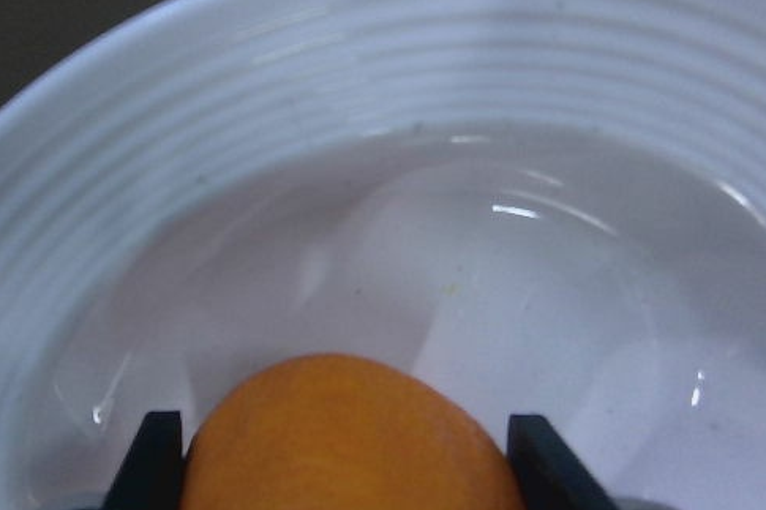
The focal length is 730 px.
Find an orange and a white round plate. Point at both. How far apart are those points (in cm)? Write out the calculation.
Orange: at (332, 465), depth ≈ 11.9 cm
White round plate: at (466, 155), depth ≈ 13.2 cm
Offset across the image ≈ 5.7 cm
Depth offset = 13.2 - 11.9 = 1.3 cm
Distance = √(offset across the image² + depth offset²) = √(5.7² + 1.3²) = 5.8 cm
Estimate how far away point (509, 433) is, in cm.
14.8
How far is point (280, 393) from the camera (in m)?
0.134
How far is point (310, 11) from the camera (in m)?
0.107
